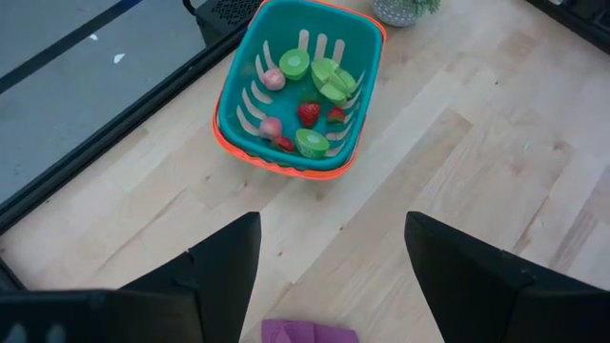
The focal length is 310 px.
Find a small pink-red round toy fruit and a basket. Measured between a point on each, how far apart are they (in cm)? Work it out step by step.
Small pink-red round toy fruit: at (274, 80), depth ≈ 43.4 cm
Basket: at (316, 27), depth ≈ 42.3 cm
Gap across the image ≈ 9.3 cm
Depth gap = 43.4 − 42.3 = 1.1 cm
Total distance = √(gap across the image² + depth gap²) = √(9.3² + 1.1²) = 9.4 cm
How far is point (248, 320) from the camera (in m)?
0.361
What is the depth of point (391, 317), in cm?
37.3
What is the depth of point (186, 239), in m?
0.384
